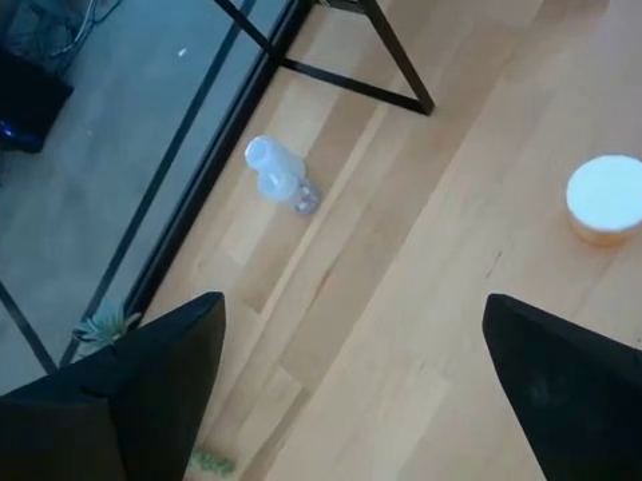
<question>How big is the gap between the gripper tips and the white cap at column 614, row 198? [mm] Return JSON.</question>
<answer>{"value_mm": 219}</answer>
